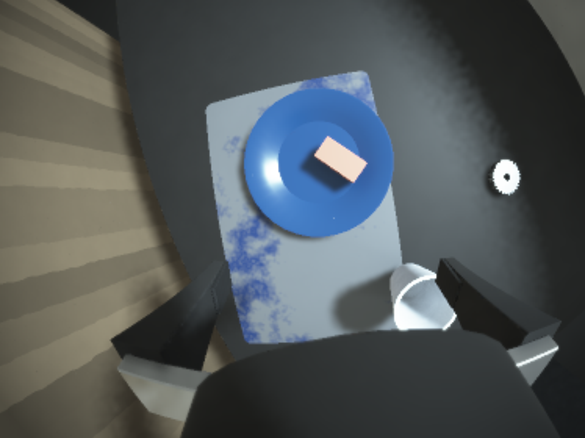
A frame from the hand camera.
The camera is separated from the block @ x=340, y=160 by 289 millimeters.
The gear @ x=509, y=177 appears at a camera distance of 274 millimeters.
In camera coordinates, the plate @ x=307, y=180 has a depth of 329 millimeters.
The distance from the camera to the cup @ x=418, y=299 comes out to 305 millimeters.
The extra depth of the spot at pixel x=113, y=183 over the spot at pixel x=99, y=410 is 301 millimeters.
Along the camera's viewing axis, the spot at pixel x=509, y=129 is 277 millimeters out.
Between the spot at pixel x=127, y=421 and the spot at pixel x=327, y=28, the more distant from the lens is the spot at pixel x=127, y=421.
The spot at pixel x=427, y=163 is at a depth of 304 millimeters.
